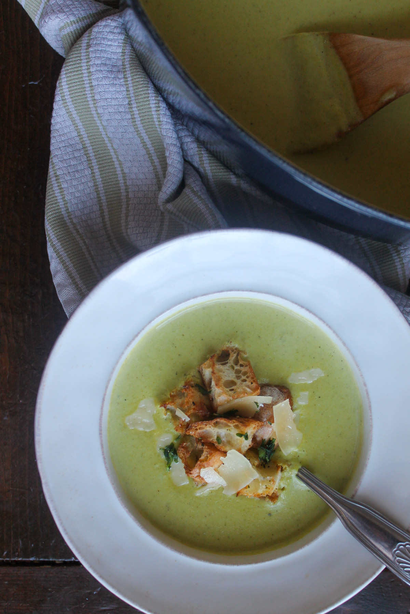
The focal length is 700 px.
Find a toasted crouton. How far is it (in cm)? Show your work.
Location: (226, 433)
Edge pixels: (187, 431), (254, 433)
Size in the image = √((254 - 187)² + (433 - 431)²) = 67 px
Actual size ≈ 4.1 cm
Distance from the camera = focal length · actual size / size in the image = 700 · 4.1 / 67 = 42.8 cm
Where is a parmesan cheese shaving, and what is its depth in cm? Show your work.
Location: (286, 428)
Edge pixels: (281, 402), (289, 453)
Size in the image = √((289 - 281)² + (453 - 402)²) = 52 px
Actual size ≈ 3.2 cm
Distance from the camera = focal length · actual size / size in the image = 700 · 3.2 / 52 = 43.1 cm
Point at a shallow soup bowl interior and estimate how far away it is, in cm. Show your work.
Location: (270, 551)
Edge pixels: (189, 555), (288, 301)
Size in the image = √((288 - 189)² + (555 - 301)²) = 273 px
Actual size ≈ 17.1 cm
Distance from the camera = focal length · actual size / size in the image = 700 · 17.1 / 273 = 43.8 cm
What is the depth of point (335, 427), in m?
0.439
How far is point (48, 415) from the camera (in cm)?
41.5
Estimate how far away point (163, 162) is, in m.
0.453
